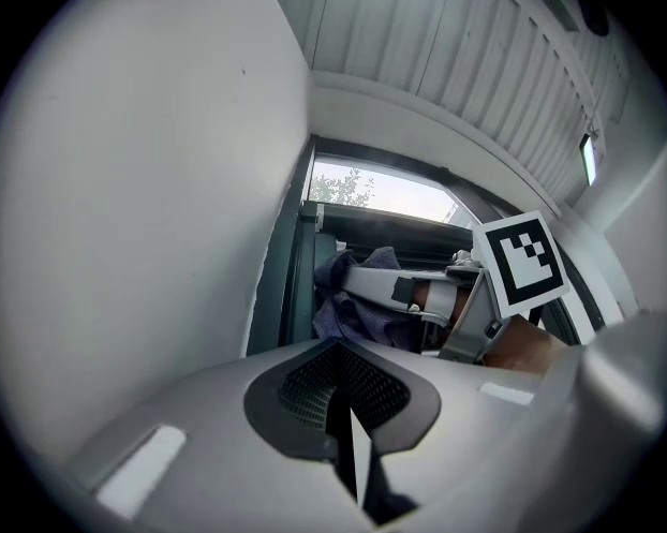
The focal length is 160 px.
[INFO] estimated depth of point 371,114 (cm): 70.6
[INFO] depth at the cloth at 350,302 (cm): 15.1
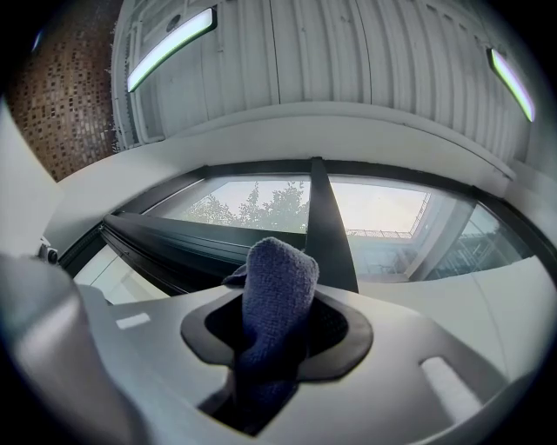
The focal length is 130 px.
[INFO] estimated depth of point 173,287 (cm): 14.2
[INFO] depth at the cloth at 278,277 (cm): 6.5
